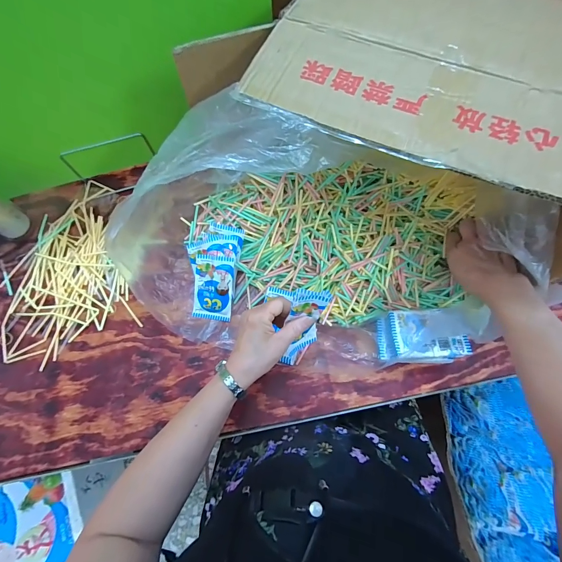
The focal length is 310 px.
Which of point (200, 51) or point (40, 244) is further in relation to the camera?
point (40, 244)

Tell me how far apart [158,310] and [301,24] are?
0.428m

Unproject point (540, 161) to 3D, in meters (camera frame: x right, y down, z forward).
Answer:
(0.243, -0.112, 0.290)

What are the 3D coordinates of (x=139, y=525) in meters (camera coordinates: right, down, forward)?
(-0.144, 0.250, 0.322)

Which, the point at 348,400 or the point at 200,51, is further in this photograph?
the point at 348,400

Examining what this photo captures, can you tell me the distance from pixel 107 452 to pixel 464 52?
686 millimetres

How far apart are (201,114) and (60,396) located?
47.6 centimetres

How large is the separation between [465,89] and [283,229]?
290 mm

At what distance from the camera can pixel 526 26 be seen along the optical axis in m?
0.341

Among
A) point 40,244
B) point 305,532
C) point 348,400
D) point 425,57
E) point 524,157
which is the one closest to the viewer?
point 305,532

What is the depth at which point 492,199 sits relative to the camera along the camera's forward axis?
1.261ft

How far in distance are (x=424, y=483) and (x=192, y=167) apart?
51.0 centimetres

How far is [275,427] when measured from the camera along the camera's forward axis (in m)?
0.473

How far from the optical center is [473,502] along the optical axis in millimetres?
561

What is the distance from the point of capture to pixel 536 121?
0.989 ft

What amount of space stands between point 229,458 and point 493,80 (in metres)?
0.586

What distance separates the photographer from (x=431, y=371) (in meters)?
0.488

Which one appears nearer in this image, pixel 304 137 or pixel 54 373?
pixel 304 137

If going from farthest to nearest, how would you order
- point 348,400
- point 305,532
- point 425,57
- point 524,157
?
point 348,400
point 425,57
point 524,157
point 305,532

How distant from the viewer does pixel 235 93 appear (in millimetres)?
310

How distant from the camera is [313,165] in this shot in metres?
0.319

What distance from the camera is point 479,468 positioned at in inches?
22.70

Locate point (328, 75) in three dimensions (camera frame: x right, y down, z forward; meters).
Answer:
(0.050, -0.213, 0.323)
